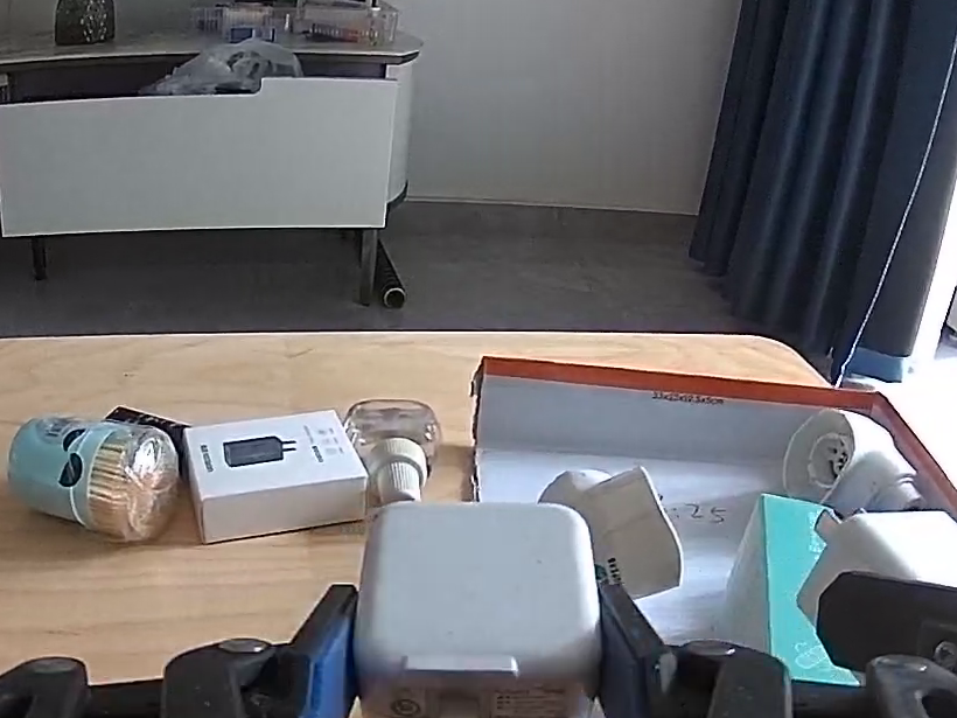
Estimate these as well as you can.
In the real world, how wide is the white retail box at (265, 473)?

roughly 0.075 meters

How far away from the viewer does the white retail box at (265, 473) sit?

roughly 0.365 meters

